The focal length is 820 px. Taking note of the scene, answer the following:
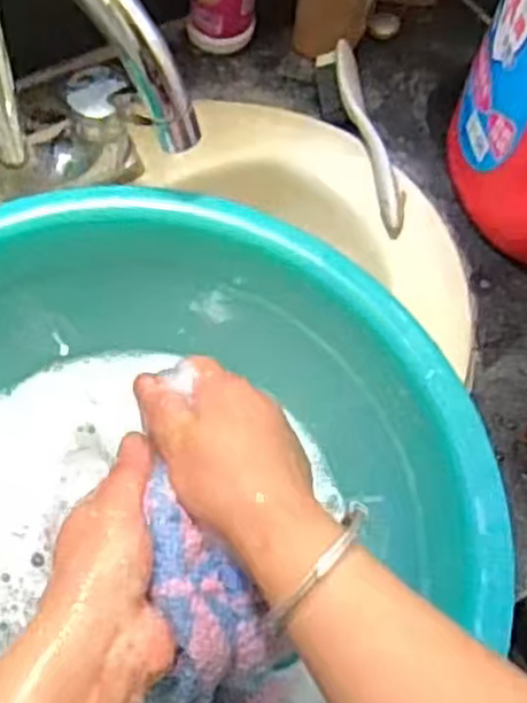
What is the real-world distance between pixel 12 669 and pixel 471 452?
0.827ft

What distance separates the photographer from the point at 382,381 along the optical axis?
1.552ft

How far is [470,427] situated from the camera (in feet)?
1.444

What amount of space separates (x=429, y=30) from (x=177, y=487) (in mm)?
648

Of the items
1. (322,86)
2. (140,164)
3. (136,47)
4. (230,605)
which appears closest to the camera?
(230,605)

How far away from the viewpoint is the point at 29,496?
507 millimetres

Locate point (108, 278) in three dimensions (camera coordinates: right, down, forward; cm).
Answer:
(-9.6, -4.4, 49.8)

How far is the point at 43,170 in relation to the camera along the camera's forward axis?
2.105 feet

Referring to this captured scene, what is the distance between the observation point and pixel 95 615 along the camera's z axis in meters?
0.327

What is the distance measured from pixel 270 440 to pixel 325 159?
410 mm

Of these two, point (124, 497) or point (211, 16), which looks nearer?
point (124, 497)

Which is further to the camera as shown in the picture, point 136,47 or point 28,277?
point 28,277

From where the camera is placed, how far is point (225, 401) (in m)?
0.404

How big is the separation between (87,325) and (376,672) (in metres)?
0.296

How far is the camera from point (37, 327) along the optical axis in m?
0.513

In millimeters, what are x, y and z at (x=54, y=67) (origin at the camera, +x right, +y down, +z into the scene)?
(-196, -262, 760)

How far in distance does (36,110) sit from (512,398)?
0.488 metres

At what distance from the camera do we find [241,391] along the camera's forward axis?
1.354 ft

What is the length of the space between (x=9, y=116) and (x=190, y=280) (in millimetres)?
207

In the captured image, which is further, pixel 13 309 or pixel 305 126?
pixel 305 126

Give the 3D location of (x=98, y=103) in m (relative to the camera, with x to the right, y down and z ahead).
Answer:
(-0.127, -0.185, 0.621)

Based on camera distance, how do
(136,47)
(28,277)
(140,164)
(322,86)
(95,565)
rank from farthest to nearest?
(322,86)
(140,164)
(28,277)
(136,47)
(95,565)

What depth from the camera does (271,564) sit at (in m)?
0.356
